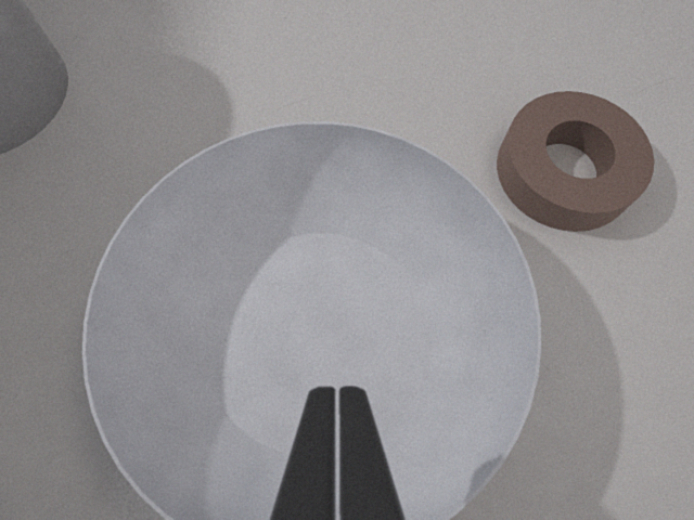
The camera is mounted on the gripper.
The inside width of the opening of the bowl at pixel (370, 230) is 156 millimeters.
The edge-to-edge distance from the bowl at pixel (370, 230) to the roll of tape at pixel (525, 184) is 40 millimeters.
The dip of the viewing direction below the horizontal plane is 67 degrees.
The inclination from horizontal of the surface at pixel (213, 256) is 40 degrees.
